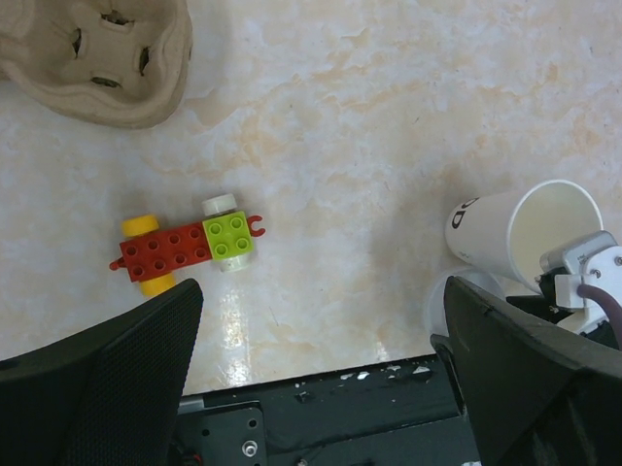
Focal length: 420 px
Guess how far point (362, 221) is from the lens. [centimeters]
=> 39.1 centimeters from the camera.
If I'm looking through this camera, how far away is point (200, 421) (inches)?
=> I'd estimate 14.3 inches.
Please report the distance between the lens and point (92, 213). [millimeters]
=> Approximately 339 millimeters.
